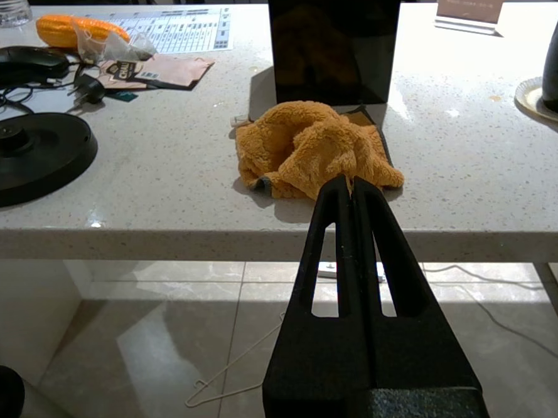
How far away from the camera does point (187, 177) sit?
1.354ft

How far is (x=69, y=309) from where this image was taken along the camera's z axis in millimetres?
1337

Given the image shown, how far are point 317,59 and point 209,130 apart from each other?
0.15m

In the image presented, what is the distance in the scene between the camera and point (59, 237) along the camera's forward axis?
38.2 cm

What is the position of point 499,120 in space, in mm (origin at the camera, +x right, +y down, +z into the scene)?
(253, -102, 447)

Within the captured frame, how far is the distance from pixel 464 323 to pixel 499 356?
13.0cm

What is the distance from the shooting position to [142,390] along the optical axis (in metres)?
1.16

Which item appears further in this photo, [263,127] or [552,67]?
[552,67]

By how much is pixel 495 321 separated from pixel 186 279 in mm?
1009

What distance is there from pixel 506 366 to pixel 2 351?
1.35m

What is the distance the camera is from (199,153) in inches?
17.40

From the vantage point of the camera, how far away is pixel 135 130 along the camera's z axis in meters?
0.49

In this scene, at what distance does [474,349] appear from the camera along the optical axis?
114.1 centimetres

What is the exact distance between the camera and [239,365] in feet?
3.87

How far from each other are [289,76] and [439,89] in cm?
19.9

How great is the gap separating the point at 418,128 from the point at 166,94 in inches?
12.95

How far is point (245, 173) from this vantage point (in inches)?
15.20

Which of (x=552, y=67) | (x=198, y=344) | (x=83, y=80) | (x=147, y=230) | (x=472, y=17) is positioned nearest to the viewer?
(x=147, y=230)

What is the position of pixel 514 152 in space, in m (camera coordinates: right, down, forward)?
(0.243, -0.058, 0.400)

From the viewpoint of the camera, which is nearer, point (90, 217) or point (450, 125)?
point (90, 217)

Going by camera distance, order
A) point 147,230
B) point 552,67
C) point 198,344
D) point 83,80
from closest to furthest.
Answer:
point 147,230, point 552,67, point 83,80, point 198,344

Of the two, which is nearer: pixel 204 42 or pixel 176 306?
pixel 204 42

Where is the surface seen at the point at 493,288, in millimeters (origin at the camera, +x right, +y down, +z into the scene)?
(702, 262, 1277)
